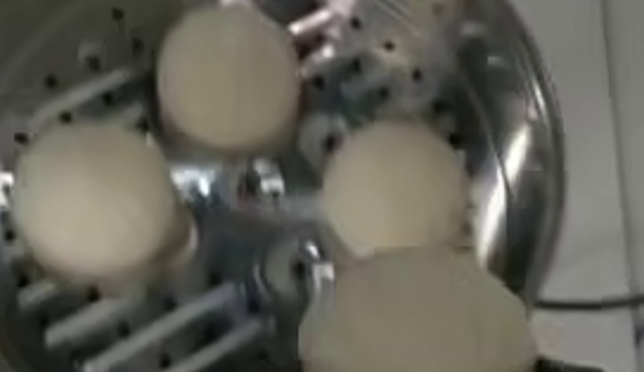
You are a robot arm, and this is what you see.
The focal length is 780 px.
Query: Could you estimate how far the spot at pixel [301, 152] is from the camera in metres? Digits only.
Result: 0.426
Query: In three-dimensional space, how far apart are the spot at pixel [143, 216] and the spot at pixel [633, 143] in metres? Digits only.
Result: 0.408
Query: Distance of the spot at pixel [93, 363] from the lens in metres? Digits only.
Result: 0.376
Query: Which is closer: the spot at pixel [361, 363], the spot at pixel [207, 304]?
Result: spot at pixel [361, 363]
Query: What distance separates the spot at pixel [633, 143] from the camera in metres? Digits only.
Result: 0.603
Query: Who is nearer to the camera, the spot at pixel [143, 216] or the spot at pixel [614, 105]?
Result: spot at pixel [143, 216]
